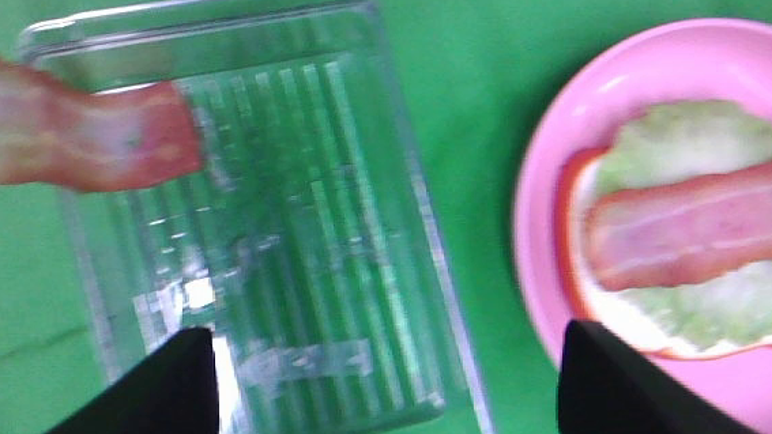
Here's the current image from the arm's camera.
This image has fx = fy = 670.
how far till the fingertips are even with the round pink plate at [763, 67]
8.9 inches
Which way, and how far, should the hand shift sideways to be centered on the round pink plate?
right 7.3 inches
how far up or down should you move the gripper, in its own frame, to line up on the round pink plate?
up 0.5 inches
